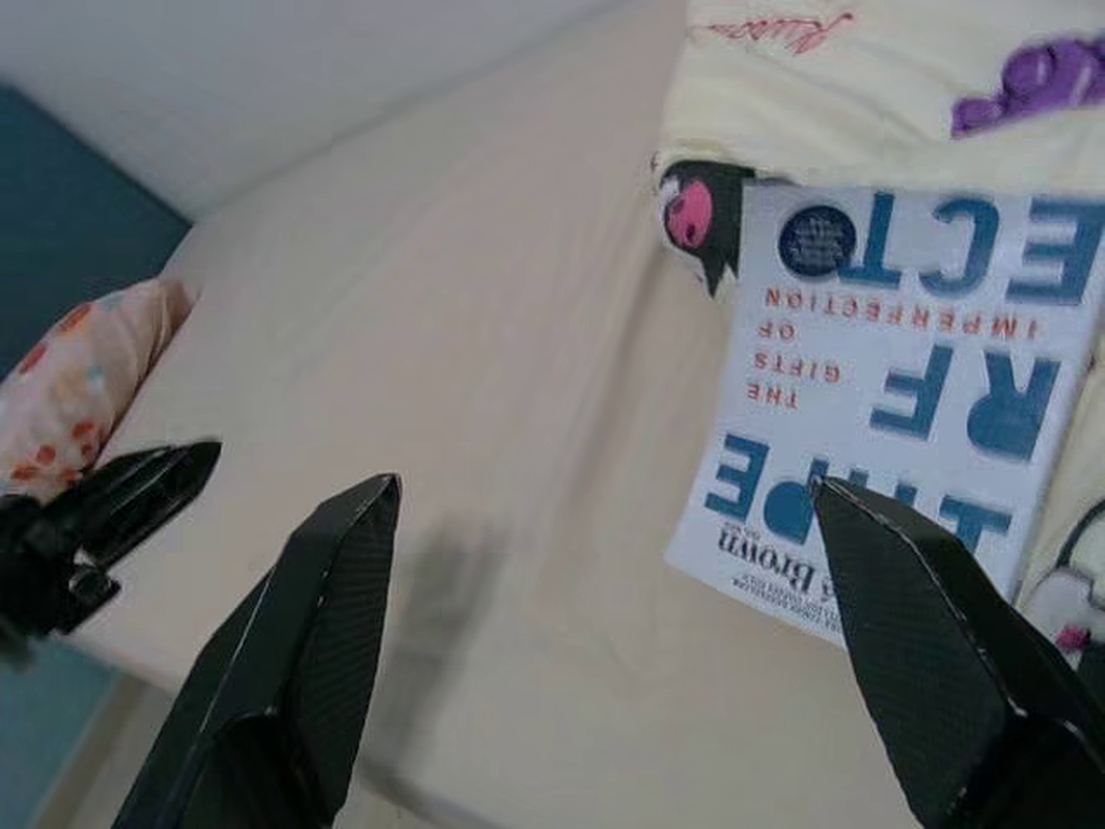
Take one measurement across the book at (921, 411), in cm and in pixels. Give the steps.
True size: about 11.9 cm
Endpoints: (726, 369), (1060, 441)
Apparent size = sqrt((1060 - 726)^2 + (441 - 369)^2) = 342 px
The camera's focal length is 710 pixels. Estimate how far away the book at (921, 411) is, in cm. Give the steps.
Depth = focal length * true size / apparent size = 710 * 11.9 / 342 = 24.7 cm
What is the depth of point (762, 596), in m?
0.26
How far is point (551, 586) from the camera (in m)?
0.39
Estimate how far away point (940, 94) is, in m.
0.35
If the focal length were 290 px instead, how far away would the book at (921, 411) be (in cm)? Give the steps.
Depth = focal length * true size / apparent size = 290 * 11.9 / 342 = 10.1 cm
